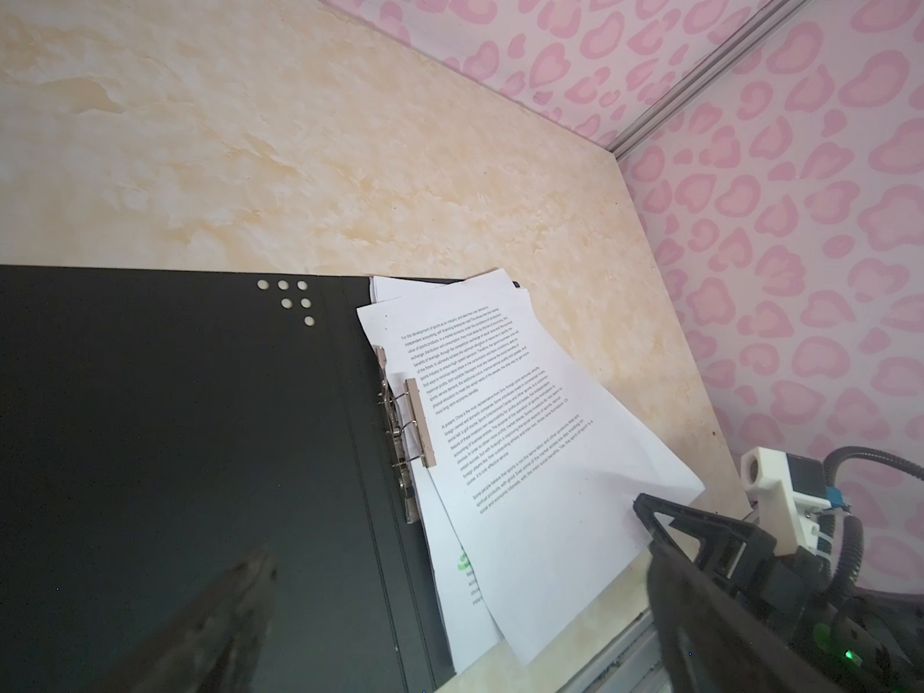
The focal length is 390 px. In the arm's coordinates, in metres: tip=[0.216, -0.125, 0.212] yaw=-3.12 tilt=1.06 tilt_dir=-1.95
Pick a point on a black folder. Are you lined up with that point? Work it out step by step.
Black folder: at (151, 429)
Going straight down, the gripper lands at: (268, 564)
Error right in the picture: about -0.079 m
Error up in the picture: about 0.068 m
Picture right, in the arm's axes = (cos(yaw), sin(yaw)) = (cos(-3.12), sin(-3.12)) = (-1.000, -0.022)
Picture up, in the arm's axes = (-sin(yaw), cos(yaw)) = (0.022, -1.000)
Move = error right * picture right + error up * picture up = -0.079 * (-1.000, -0.022) + 0.068 * (0.022, -1.000) = (0.080, -0.066) m
Target = tip + move = (0.216, -0.125) + (0.080, -0.066) = (0.296, -0.191) m
Distance to move = sqrt(0.080^2 + (-0.066)^2) = 0.104 m
Lined up (within 0.02 m)? 0.104 >= 0.02, so no
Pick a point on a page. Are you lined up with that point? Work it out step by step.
Page: at (547, 455)
Going straight down, the gripper lands at: (268, 564)
Error right in the picture: about 0.258 m
Error up in the picture: about 0.090 m
Picture right, in the arm's axes = (cos(yaw), sin(yaw)) = (cos(-3.12), sin(-3.12)) = (-1.000, -0.022)
Picture up, in the arm's axes = (-sin(yaw), cos(yaw)) = (0.022, -1.000)
Move = error right * picture right + error up * picture up = 0.258 * (-1.000, -0.022) + 0.090 * (0.022, -1.000) = (-0.256, -0.096) m
Target = tip + move = (0.216, -0.125) + (-0.256, -0.096) = (-0.040, -0.221) m
Distance to move = sqrt((-0.256)^2 + (-0.096)^2) = 0.273 m
Lined up (within 0.02 m)? 0.273 >= 0.02, so no
